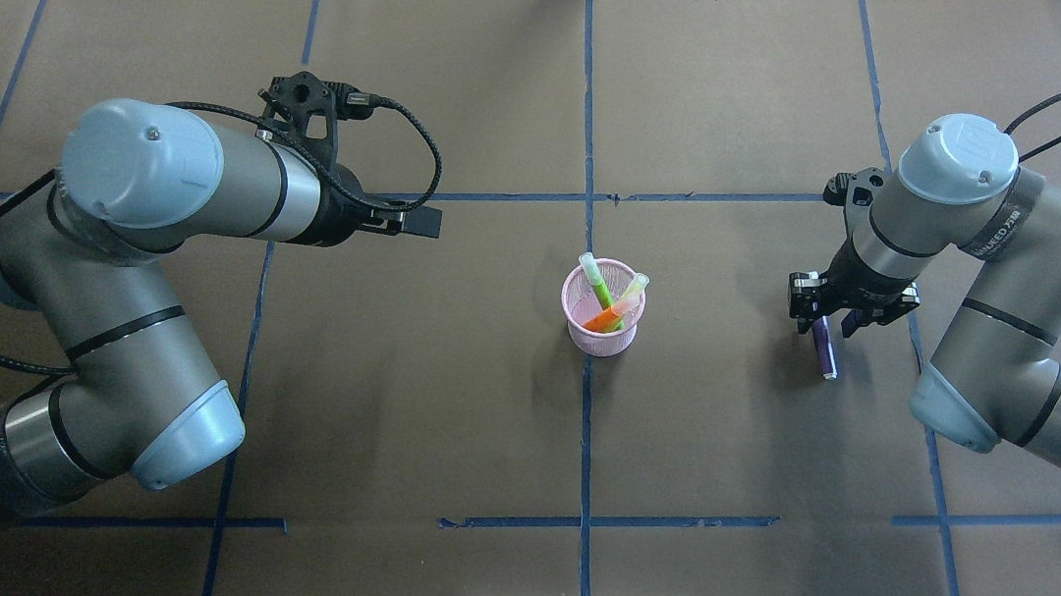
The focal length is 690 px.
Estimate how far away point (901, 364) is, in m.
0.822
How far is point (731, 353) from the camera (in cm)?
82.5
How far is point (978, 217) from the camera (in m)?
0.544
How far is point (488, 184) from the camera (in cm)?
90.2
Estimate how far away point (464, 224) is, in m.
0.888
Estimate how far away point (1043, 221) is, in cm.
53.1
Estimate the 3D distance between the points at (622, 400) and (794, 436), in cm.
20.2
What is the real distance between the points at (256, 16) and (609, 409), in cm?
76.0
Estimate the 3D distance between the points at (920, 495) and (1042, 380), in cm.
28.7
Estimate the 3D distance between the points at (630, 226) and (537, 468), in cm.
32.3
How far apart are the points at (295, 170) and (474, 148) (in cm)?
43.5
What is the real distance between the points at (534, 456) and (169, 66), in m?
0.757
